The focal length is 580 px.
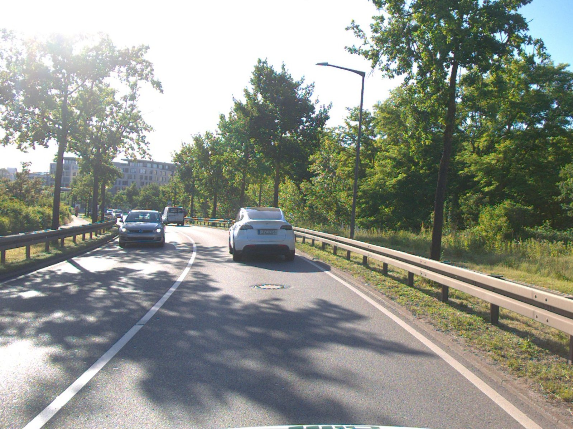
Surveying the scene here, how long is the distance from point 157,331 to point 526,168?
3290cm

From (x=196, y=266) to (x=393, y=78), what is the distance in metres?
7.18

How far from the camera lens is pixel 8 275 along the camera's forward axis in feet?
43.3

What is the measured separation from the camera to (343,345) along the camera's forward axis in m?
6.69

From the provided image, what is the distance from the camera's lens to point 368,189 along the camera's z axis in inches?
1638

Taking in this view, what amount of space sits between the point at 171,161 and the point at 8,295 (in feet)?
200

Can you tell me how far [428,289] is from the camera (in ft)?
35.6

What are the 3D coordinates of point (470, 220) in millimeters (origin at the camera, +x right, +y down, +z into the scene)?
(10923, 352, 34056)

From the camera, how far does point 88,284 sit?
39.9 ft

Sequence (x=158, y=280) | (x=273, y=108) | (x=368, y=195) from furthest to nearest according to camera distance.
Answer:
1. (x=368, y=195)
2. (x=273, y=108)
3. (x=158, y=280)

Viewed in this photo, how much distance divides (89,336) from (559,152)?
112 feet

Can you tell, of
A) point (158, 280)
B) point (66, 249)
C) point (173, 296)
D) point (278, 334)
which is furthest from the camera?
point (66, 249)

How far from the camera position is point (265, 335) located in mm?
7122

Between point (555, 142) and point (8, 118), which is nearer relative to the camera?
point (8, 118)

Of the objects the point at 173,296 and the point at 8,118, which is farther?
the point at 8,118

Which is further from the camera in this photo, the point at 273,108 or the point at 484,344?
the point at 273,108

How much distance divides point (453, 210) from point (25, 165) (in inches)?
1380

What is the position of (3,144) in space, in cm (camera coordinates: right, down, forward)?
(-1053, -247, 2182)

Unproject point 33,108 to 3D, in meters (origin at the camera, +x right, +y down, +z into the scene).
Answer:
(-9.10, -3.65, 21.06)

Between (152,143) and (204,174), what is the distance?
23535 millimetres

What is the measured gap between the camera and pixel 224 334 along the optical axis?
7.32 meters

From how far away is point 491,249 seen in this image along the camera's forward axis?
21816 mm

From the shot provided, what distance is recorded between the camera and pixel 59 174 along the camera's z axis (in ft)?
72.9
